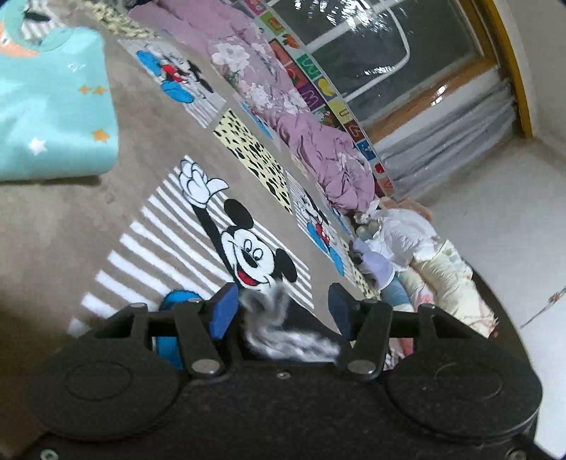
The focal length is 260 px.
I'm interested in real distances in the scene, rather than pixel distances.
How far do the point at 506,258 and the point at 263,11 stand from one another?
2.077 metres

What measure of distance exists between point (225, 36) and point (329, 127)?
82.4 cm

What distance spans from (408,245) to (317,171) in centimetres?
58.9

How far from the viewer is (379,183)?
1.805 meters

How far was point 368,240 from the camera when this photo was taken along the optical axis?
1.247 m

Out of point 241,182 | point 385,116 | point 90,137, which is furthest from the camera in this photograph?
point 385,116

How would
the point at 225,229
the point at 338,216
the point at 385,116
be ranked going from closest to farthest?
the point at 225,229 → the point at 338,216 → the point at 385,116

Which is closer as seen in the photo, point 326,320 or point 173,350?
point 173,350

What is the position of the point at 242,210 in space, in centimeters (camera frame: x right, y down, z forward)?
(-6.6, -2.9, 41.4)

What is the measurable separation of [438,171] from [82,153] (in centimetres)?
208.8

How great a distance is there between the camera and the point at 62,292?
114 mm

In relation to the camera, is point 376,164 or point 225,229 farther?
point 376,164

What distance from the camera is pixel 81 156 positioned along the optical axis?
0.140 metres

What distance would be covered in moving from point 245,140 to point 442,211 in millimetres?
1745

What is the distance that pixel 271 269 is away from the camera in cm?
37.1

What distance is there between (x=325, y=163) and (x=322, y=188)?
14.6cm

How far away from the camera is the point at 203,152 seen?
1.359 ft

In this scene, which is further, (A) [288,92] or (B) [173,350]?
(A) [288,92]

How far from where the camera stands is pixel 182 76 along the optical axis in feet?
1.748

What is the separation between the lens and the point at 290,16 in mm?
1159

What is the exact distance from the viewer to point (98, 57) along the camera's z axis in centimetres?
16.3

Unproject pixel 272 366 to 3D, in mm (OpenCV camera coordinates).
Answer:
(-3, 36, 62)

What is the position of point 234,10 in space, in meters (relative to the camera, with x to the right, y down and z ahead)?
(-0.257, -1.123, 0.999)
